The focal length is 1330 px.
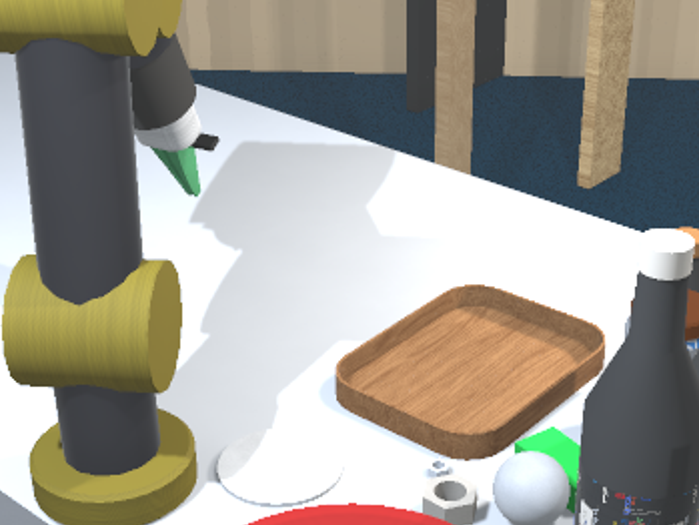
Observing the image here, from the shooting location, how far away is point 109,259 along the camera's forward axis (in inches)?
36.47

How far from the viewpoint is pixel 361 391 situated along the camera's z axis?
1.111 metres

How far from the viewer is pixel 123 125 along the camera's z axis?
90.7 cm

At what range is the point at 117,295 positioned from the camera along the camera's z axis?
36.70 inches

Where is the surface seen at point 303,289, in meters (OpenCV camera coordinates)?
(-0.046, 0.027, 1.320)

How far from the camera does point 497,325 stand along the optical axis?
4.087 feet

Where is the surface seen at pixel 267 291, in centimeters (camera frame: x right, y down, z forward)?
(-8.2, 2.9, 131.8)

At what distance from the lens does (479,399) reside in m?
1.137

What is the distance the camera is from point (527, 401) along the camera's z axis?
1.133 m

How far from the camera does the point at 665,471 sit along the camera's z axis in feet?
2.533

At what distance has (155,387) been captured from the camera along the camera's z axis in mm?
951
